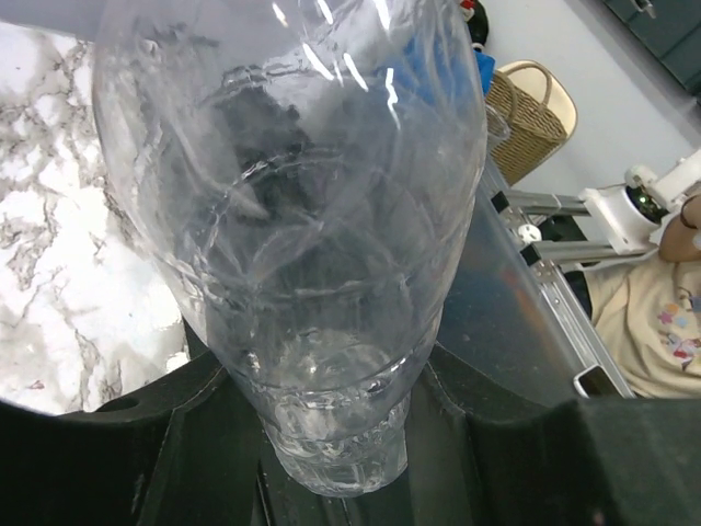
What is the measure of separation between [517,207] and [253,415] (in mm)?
731

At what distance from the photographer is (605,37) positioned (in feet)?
5.139

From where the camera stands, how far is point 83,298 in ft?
1.159

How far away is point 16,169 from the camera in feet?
1.260

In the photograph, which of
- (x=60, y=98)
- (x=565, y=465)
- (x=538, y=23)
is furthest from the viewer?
(x=538, y=23)

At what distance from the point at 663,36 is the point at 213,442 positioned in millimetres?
1889

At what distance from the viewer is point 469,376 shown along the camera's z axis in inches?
3.52

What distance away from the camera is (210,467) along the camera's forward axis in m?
0.078

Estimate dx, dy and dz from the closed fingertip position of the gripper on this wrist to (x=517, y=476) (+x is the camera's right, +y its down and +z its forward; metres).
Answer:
(0.024, 0.004, -0.102)

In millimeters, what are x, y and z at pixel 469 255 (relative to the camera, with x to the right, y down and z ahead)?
(174, -19, 645)

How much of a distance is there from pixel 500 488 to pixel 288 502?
1.124 feet

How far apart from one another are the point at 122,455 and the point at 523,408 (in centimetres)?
5.7

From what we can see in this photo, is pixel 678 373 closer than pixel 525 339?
No

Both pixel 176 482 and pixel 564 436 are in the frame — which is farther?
pixel 176 482

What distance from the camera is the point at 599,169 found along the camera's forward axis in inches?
63.61

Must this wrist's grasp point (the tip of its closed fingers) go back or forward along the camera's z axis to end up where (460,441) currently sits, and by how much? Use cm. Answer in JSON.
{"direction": "back", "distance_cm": 9.2}

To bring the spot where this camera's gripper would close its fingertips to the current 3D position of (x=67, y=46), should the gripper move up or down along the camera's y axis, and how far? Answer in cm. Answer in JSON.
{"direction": "up", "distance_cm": 27.4}

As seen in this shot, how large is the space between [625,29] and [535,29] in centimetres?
36.7

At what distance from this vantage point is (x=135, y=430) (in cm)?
5.1

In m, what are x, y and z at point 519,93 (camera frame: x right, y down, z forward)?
(0.431, -0.452, 1.103)

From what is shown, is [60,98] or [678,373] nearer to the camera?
[60,98]

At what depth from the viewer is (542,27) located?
1739mm

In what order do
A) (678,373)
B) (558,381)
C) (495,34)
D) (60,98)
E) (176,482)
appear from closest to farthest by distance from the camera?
(176,482), (60,98), (558,381), (678,373), (495,34)

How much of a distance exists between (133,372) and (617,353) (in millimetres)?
934

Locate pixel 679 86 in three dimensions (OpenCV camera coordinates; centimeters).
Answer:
(107.7, -60.1, 140.1)

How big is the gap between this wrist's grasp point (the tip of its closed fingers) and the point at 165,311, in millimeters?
283

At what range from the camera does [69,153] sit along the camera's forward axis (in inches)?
16.42
